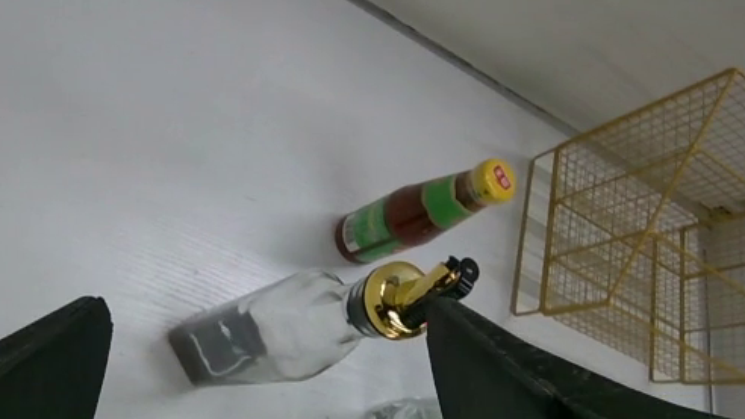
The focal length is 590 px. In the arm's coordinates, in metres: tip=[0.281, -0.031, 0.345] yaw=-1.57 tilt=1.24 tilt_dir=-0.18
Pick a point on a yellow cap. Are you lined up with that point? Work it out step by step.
Yellow cap: pixel (492, 177)
Spot straight below the gripper: (73, 389)
Gap right in the picture ≈ 0.244 m
Gap up in the picture ≈ 0.142 m
Picture right, in the arm's axes = (cos(yaw), sin(yaw)) = (cos(-1.57), sin(-1.57)) = (0.001, -1.000)
Picture up, in the arm's axes = (-sin(yaw), cos(yaw)) = (1.000, 0.001)
Move = gap right · picture right + gap up · picture up = 0.244 · (0.001, -1.000) + 0.142 · (1.000, 0.001) = (0.142, -0.244) m
Target = tip + move = (0.281, -0.031) + (0.142, -0.244) = (0.423, -0.275) m
Length of the move = √(0.142² + (-0.244)²) = 0.282 m
Lined up (within 0.02 m)? 0.282 ≥ 0.02, so no
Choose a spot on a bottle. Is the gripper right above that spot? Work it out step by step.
Bottle: pixel (415, 214)
Spot straight below the gripper: (73, 389)
Gap right in the picture ≈ 0.234 m
Gap up in the picture ≈ 0.137 m
Picture right, in the arm's axes = (cos(yaw), sin(yaw)) = (cos(-1.57), sin(-1.57)) = (0.001, -1.000)
Picture up, in the arm's axes = (-sin(yaw), cos(yaw)) = (1.000, 0.001)
Move = gap right · picture right + gap up · picture up = 0.234 · (0.001, -1.000) + 0.137 · (1.000, 0.001) = (0.137, -0.234) m
Target = tip + move = (0.281, -0.031) + (0.137, -0.234) = (0.418, -0.265) m
Length of the move = √(0.137² + (-0.234)²) = 0.271 m
Lined up (within 0.02 m)? 0.271 ≥ 0.02, so no
